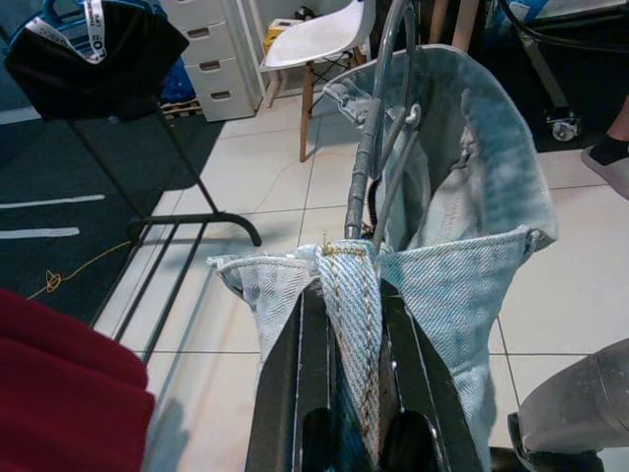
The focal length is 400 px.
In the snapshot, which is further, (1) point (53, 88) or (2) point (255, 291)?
(1) point (53, 88)

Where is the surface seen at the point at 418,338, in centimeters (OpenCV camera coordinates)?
(1.9, 2.0, 7.7)

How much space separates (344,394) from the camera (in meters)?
0.073

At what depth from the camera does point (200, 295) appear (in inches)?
46.99

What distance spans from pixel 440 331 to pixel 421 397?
0.165 feet

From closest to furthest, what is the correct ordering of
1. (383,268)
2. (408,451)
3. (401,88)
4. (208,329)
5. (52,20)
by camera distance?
(408,451)
(383,268)
(401,88)
(52,20)
(208,329)

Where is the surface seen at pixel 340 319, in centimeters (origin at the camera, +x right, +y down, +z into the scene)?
(0.4, 1.7, 7.6)

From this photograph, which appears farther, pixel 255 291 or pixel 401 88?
pixel 401 88

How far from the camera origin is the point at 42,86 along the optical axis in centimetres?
82.8

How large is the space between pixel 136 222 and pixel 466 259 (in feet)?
4.432

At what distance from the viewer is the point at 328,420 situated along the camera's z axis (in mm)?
66

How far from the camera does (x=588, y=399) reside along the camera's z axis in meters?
0.366

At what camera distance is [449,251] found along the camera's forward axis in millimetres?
111

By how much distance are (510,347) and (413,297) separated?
3.048ft

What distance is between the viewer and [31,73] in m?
0.813

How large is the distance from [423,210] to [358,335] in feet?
0.526

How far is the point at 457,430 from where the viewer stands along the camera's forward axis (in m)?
0.063

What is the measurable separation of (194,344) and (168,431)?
0.220m

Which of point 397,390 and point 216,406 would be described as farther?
point 216,406

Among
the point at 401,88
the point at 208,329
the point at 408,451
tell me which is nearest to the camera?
the point at 408,451

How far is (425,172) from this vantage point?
22.4 centimetres

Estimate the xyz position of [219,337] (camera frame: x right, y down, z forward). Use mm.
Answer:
(-265, 284, 1074)

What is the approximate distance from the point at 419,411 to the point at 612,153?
146.2 centimetres
